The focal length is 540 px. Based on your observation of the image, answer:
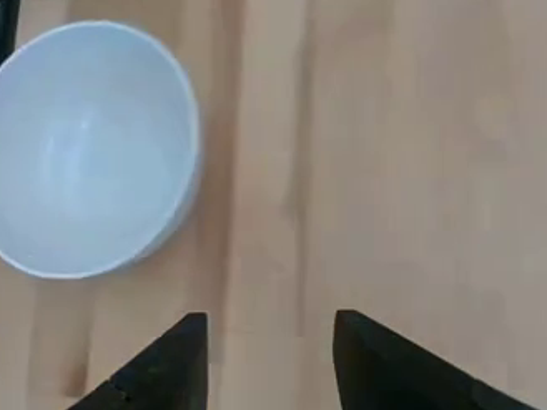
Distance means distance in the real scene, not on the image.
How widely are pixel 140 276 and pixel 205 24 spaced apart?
181 mm

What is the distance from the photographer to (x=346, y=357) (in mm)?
97

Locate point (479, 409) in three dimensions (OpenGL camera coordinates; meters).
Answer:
(0.025, -0.025, -0.067)

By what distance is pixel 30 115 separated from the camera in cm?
33.3

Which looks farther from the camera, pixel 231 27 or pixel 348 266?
pixel 231 27

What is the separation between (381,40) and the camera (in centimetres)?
35.1

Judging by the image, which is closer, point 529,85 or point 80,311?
point 529,85

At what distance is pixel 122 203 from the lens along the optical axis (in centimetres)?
33.7

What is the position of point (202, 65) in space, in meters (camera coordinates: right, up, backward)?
(-0.050, 0.096, -0.374)

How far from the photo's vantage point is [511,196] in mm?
315

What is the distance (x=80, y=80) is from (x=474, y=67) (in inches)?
9.51

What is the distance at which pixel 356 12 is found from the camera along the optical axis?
35.8 centimetres

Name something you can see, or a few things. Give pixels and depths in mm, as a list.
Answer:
- blue bowl [78,150]: 354 mm

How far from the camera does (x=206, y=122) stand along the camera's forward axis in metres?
0.36

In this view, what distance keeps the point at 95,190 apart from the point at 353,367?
0.29 m

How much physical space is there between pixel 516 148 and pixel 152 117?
8.54 inches

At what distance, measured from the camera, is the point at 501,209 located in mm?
315

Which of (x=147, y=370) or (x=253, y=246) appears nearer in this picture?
(x=147, y=370)
